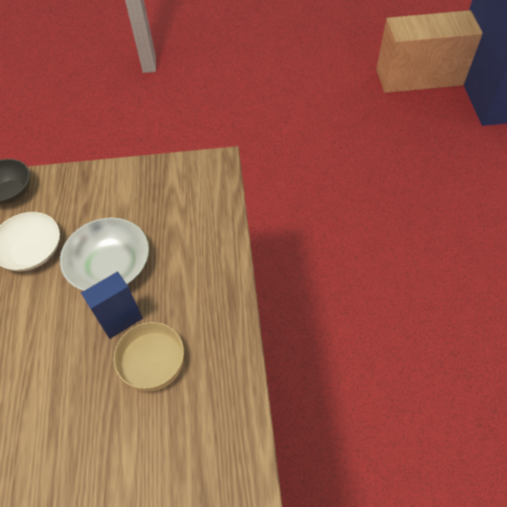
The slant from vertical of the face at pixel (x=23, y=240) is 89°.
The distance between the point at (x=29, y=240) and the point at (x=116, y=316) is 28.3 centimetres.
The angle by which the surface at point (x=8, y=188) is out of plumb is 90°.
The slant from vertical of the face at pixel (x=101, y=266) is 90°.
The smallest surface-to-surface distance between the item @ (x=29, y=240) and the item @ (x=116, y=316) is 15.8 centimetres.
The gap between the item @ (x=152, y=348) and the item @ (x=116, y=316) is 2.1 centimetres.
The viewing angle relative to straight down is 32°.
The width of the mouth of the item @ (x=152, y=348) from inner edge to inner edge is 11.1 centimetres.
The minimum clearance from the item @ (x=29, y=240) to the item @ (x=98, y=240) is 1.8 centimetres.
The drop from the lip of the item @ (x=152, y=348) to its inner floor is 2.9 centimetres.
